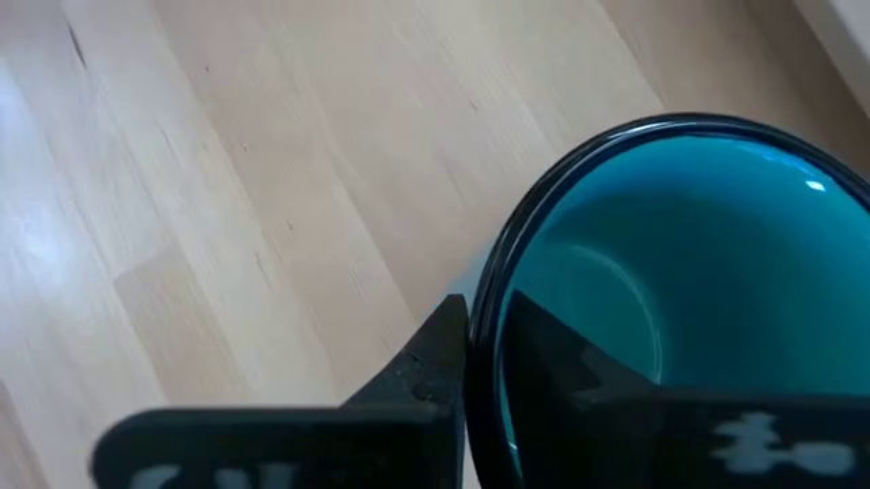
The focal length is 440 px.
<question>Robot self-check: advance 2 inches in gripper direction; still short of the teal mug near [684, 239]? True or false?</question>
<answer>False.</answer>
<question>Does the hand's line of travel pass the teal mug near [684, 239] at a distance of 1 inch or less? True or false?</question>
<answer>False.</answer>
